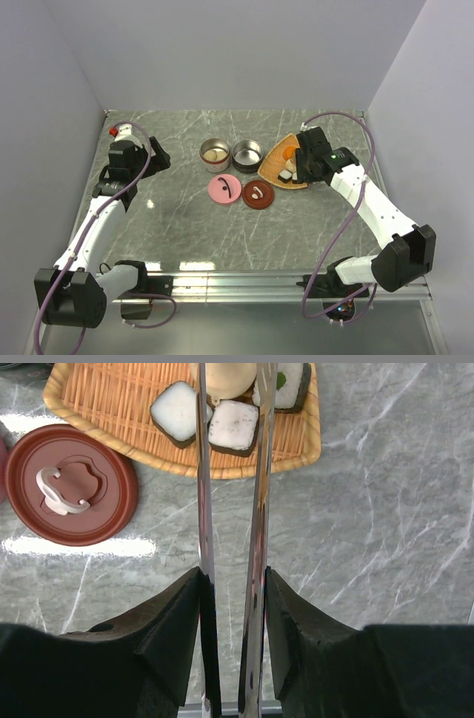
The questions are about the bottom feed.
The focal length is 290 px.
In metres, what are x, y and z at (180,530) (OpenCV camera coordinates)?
(-0.066, -0.009, 0.308)

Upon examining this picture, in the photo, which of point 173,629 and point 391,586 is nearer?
point 173,629

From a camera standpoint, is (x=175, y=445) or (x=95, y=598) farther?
(x=95, y=598)

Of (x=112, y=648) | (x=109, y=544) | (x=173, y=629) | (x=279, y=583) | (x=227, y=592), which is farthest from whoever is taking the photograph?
(x=227, y=592)

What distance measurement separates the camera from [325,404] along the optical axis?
289mm

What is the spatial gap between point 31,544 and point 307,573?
0.976ft

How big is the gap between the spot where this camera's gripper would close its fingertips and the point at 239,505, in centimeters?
16.7

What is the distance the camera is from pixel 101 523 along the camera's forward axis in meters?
0.28

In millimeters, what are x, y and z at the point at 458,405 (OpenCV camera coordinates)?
(227, -140, 303)

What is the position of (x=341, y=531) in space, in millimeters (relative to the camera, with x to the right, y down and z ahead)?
(111, -8, 326)

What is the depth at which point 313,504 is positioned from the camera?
1.033 ft

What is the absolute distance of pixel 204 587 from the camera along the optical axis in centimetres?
13.5

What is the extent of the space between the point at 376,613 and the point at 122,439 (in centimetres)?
34.2

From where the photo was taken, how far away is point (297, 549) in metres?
0.33

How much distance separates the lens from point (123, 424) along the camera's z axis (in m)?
0.26

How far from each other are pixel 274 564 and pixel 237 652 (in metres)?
0.12

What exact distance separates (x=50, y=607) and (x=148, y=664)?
1.027ft

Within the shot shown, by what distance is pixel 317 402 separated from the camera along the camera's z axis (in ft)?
0.83

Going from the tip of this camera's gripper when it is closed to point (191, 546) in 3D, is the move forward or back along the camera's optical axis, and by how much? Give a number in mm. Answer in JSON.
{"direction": "forward", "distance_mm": 164}

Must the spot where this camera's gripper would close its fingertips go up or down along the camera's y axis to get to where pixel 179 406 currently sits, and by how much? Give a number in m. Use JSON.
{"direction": "up", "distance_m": 0.131}

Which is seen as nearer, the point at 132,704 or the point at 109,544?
the point at 132,704

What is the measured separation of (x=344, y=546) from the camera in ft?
1.09

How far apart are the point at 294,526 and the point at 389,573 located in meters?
0.13

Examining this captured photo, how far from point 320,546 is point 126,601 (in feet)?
0.74

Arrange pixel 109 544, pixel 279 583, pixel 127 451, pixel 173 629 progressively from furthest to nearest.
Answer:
pixel 109 544 > pixel 127 451 > pixel 279 583 > pixel 173 629

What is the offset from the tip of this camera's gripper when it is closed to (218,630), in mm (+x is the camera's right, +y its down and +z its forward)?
(-23, 90, 194)

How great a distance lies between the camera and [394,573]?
347 millimetres
